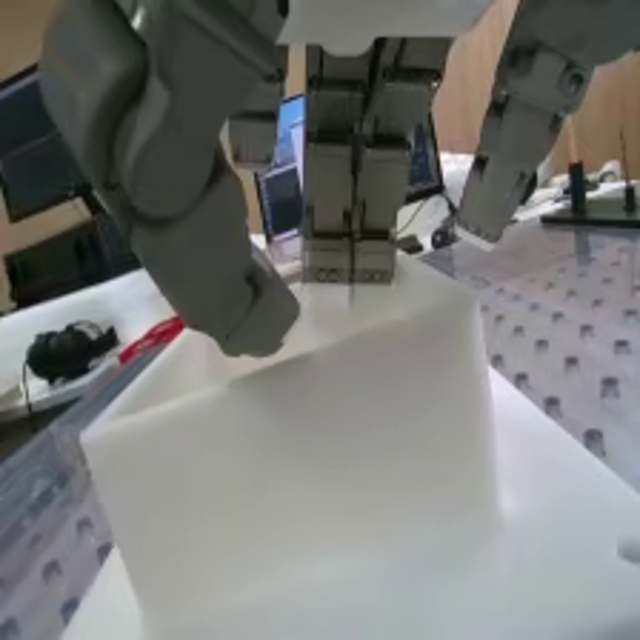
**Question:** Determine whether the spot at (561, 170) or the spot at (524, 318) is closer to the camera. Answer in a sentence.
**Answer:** The nearer one is the spot at (524, 318).

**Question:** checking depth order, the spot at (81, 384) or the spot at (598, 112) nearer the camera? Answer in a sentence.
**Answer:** The spot at (81, 384) is closer.

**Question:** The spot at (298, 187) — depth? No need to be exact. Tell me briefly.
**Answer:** About 115 cm.

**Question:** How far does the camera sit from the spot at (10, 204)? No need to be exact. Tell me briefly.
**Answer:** Roughly 126 cm.

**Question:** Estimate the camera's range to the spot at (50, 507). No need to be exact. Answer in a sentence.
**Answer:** I'd say 21 cm.

